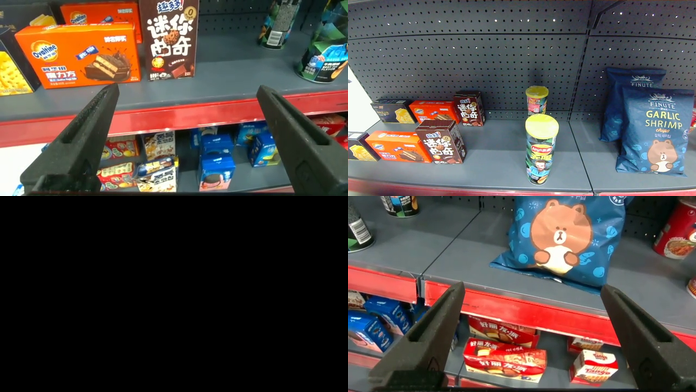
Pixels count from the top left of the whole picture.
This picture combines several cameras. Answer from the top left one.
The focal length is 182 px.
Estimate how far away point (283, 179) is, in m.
0.60
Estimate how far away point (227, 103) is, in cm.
30.8
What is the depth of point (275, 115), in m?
0.10
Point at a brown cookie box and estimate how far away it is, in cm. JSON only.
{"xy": [169, 39], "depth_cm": 29.8}
